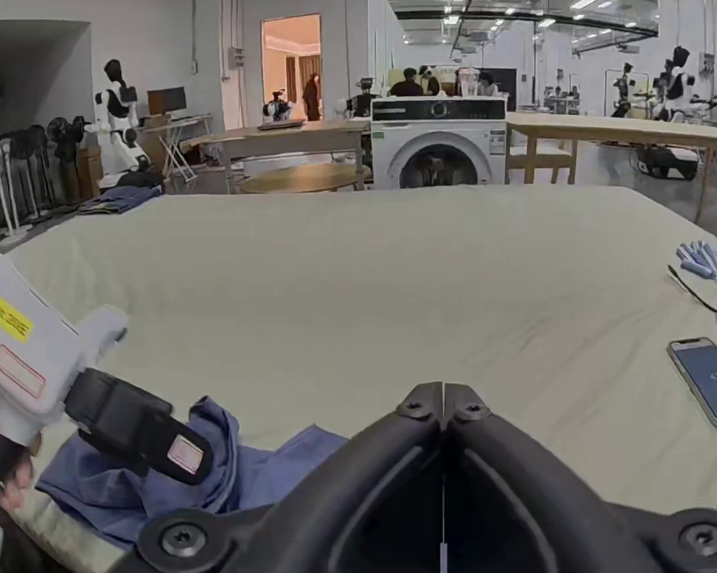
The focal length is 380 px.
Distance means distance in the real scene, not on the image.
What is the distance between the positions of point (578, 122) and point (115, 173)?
13.884ft

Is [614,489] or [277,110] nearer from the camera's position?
[614,489]

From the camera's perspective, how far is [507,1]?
558.3 cm

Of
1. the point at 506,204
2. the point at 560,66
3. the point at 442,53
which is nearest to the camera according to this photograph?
the point at 506,204

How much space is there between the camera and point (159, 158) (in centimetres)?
427.7

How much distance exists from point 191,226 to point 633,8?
8.614m

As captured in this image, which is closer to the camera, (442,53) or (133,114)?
(133,114)

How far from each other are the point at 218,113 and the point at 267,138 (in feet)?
16.048

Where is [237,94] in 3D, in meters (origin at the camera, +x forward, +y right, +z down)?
(5.840, -2.260, -3.200)

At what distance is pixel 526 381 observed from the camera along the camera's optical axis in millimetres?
372

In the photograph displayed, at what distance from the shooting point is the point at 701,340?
345mm

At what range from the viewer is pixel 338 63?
18.285 feet

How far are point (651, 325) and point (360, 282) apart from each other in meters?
0.451

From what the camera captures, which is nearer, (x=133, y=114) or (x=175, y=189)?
(x=133, y=114)

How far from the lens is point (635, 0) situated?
14.494 feet

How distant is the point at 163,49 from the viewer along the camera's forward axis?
4.704 meters

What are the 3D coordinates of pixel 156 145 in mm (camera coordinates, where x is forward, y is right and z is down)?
(4222, -2667, -1642)

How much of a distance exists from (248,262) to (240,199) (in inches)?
22.33

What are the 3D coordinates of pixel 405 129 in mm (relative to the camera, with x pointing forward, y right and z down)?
(1443, 179, -646)

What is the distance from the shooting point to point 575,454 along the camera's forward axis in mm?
280

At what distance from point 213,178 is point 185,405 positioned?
471.4 centimetres

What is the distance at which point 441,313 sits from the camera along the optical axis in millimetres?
515

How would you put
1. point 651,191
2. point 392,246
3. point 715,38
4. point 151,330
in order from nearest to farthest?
point 151,330
point 392,246
point 651,191
point 715,38
